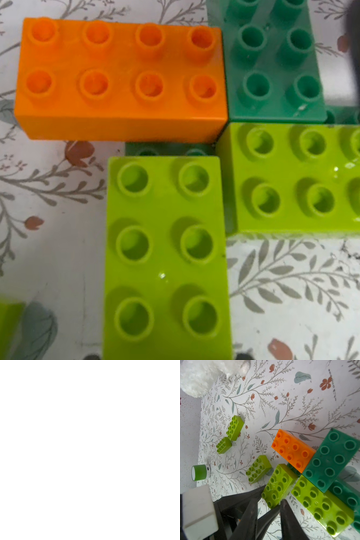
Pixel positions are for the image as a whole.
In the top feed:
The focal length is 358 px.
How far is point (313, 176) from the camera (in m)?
0.11
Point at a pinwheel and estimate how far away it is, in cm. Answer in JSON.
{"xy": [262, 74], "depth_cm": 11.3}
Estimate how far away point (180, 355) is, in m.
0.08
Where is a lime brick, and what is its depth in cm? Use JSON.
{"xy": [168, 291], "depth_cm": 8.6}
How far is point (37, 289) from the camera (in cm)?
12.2
